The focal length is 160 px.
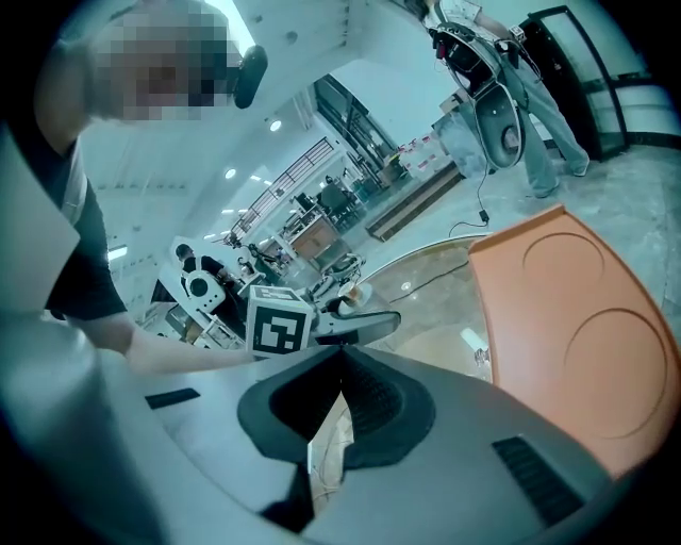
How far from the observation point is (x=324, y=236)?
226.8 cm

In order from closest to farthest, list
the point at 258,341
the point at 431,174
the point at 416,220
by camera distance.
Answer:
the point at 258,341 → the point at 416,220 → the point at 431,174

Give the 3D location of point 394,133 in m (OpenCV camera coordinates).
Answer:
(1.199, -3.044, 2.908)

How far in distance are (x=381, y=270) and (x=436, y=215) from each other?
4.881 ft

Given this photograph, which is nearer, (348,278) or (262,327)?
(262,327)

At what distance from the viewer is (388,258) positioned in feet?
5.251

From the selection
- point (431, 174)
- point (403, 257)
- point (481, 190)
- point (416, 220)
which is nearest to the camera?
point (403, 257)

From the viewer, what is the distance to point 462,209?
124.3 centimetres

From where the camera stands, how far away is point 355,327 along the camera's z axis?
190mm

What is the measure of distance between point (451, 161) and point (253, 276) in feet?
12.501

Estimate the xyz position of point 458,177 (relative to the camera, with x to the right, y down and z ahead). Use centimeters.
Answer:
(157.4, -122.6, 171.2)

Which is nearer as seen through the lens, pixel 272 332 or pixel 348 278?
pixel 272 332

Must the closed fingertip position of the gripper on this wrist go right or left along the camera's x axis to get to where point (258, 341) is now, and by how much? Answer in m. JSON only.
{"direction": "left", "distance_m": 0.079}

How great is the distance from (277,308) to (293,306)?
16 millimetres

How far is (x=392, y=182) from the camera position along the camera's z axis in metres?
3.872

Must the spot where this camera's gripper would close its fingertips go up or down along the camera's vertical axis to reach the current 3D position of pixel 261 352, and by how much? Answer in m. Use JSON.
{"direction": "down", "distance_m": 0.037}

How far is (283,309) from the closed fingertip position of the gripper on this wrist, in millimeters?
68

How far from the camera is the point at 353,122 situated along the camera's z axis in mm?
4280

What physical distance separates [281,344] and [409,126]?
12.554ft

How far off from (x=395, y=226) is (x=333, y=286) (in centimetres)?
109.6

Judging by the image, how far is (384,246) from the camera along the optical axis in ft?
6.222

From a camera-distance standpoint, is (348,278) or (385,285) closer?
(385,285)

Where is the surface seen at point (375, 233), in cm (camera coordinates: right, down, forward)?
(48.0, -49.0, 221.8)

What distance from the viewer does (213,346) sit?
2.584 metres

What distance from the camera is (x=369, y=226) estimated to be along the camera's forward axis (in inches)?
93.56

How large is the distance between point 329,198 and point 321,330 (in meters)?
2.935

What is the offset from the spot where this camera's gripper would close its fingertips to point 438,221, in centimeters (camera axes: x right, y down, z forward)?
(95.6, -50.3, 128.4)
